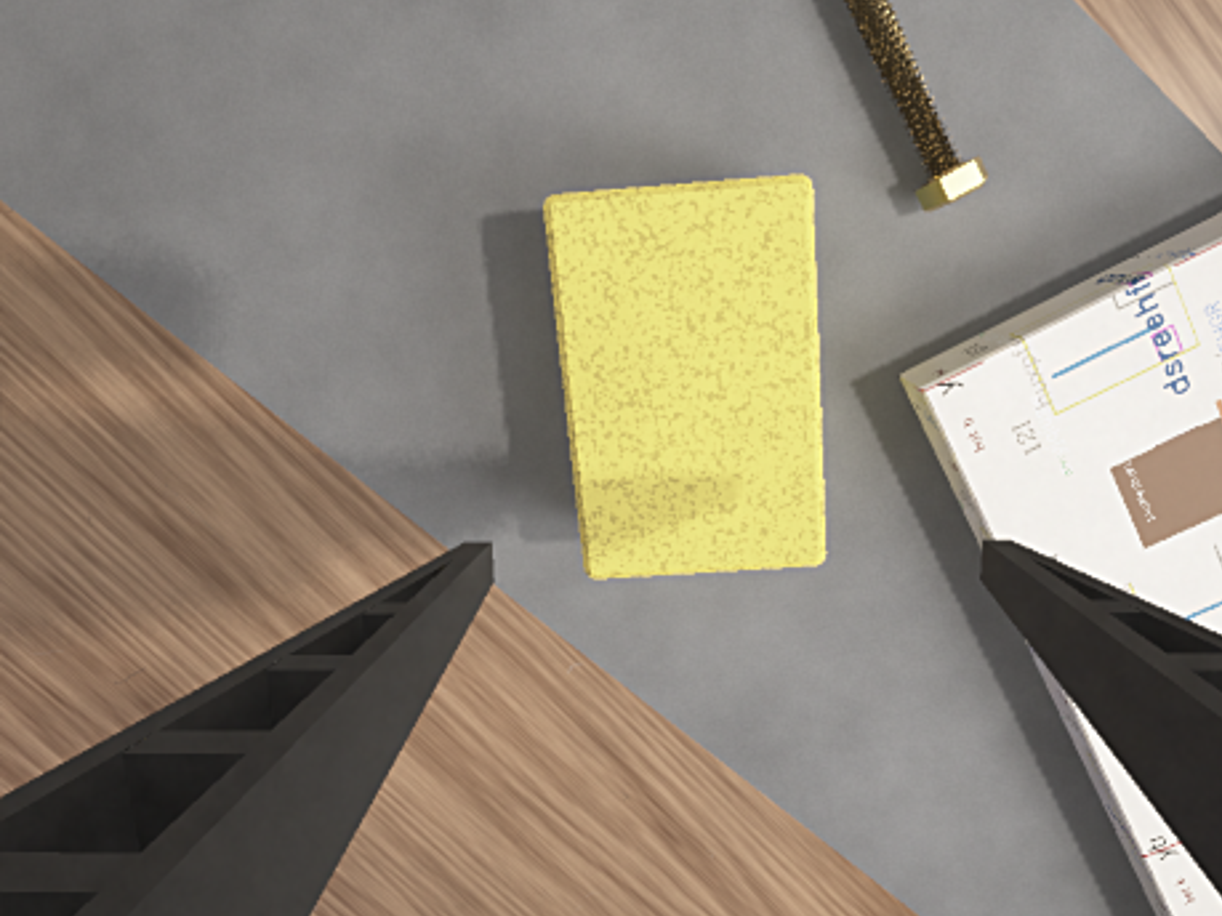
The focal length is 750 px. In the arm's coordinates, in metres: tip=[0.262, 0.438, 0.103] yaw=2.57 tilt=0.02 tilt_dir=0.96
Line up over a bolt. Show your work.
Bolt: at (901, 75)
Where the gripper would land: (723, 461)
Error right in the image ~ 0.045 m
Error up in the image ~ 0.089 m
Image right, in the arm's axes = (cos(yaw), sin(yaw)) = (cos(2.57), sin(2.57)) = (-0.841, 0.541)
Image up, in the arm's axes = (-sin(yaw), cos(yaw)) = (-0.541, -0.841)
Move = error right * image right + error up * image up = 0.045 * (-0.841, 0.541) + 0.089 * (-0.541, -0.841) = (-0.086, -0.051) m
Goal = tip + move = (0.262, 0.438) + (-0.086, -0.051) = (0.176, 0.387) m
Distance to move = sqrt((-0.086)**2 + (-0.051)**2) = 0.100 m
Lined up already (within 0.02 m)? 0.100 >= 0.02, so no
